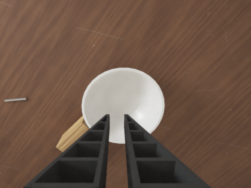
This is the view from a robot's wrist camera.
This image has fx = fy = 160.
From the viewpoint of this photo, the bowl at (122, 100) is 24.5 cm away.
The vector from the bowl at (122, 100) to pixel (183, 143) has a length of 13.6 cm.
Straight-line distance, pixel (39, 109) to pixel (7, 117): 5.7 cm.
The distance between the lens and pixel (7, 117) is 24.6 cm.
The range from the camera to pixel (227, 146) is 29.0 cm.
